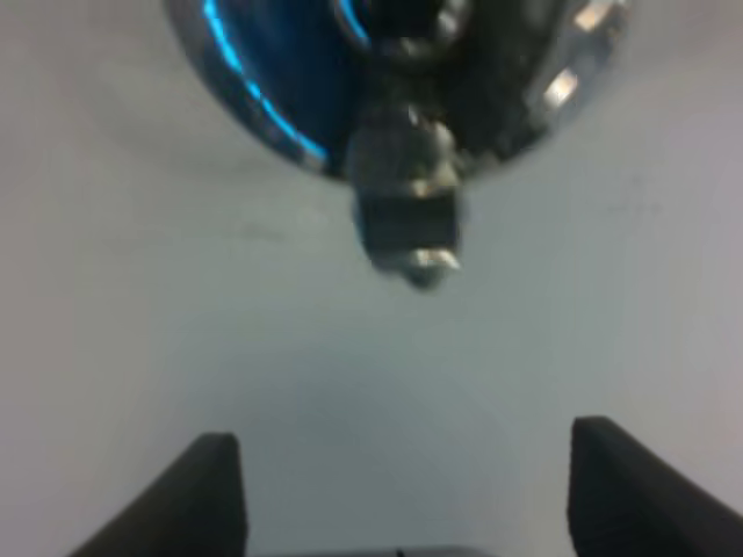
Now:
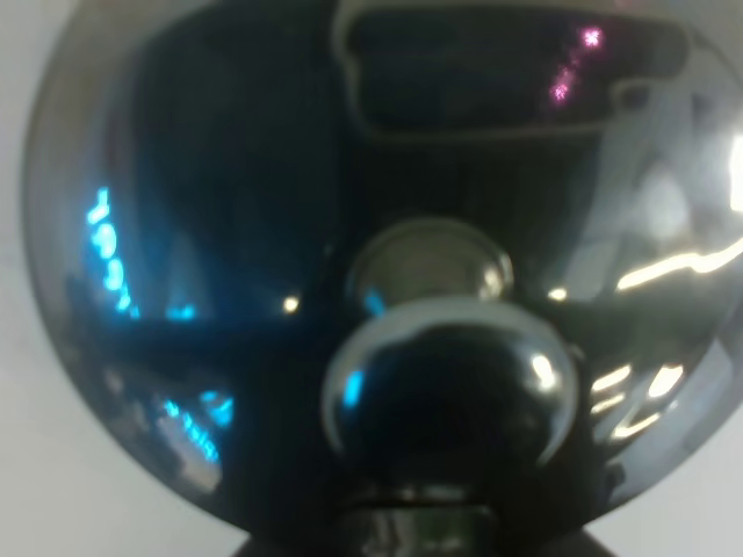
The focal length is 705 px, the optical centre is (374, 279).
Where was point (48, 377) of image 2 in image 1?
[154, 182]
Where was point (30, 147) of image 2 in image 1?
out of view
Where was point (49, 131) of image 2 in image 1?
out of view
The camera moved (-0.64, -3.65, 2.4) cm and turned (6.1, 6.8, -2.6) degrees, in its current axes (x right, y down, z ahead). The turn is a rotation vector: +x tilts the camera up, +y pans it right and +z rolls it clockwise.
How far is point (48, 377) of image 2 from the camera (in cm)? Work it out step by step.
In image 1: (154, 182)
Lens distortion: small
Without the rotation = (154, 182) rotated by (-6.1, -6.8, 2.6) degrees = (64, 243)
Parallax in y = 243 - 377 = -134 px
Pixels from centre = 243 - 279 = -36 px
Depth = (focal length * move down - pixels from centre * move ahead) / parallax = (705 * (-3.65) - (-36) * 2.4) / (-134) = (-2573.25 - (-86.4)) / (-134) = -2486.85 / (-134) = 18.6 cm
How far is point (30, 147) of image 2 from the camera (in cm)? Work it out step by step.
In image 1: out of view, so can't triangulate
Depth by eye: about 17.2 cm
